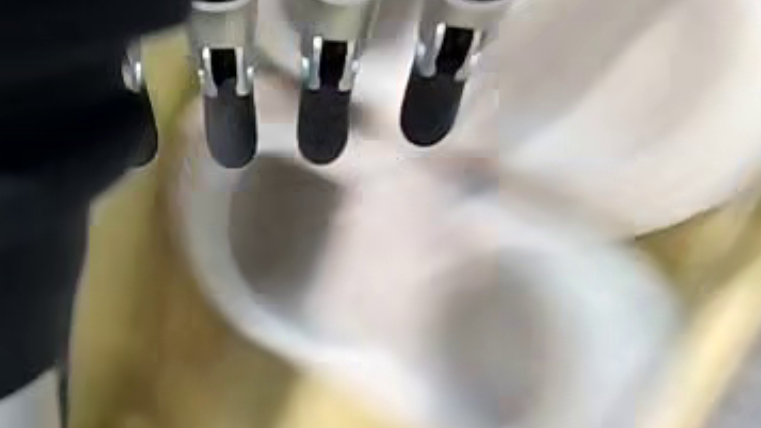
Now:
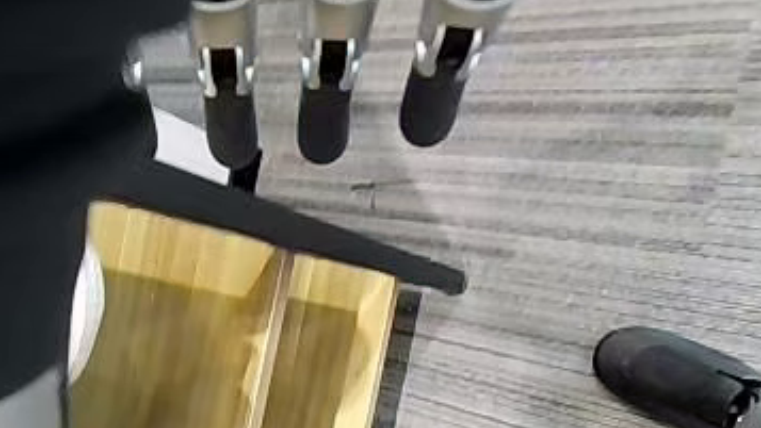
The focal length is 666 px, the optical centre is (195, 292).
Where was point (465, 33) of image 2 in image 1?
on the gripper
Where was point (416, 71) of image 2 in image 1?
on the gripper
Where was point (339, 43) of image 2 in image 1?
on the gripper
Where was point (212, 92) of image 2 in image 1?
on the gripper
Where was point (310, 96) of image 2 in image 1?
on the gripper
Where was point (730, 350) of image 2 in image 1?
out of view
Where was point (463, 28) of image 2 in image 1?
on the gripper
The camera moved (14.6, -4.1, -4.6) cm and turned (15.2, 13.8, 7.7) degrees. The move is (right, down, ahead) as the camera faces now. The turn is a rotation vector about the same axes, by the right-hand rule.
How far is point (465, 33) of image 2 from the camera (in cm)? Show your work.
Same point in image 1: it moves with the camera, so can't triangulate
Estimated depth ~ 14.6 cm
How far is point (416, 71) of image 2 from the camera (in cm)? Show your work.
Same point in image 1: it moves with the camera, so can't triangulate
Estimated depth ~ 16.4 cm
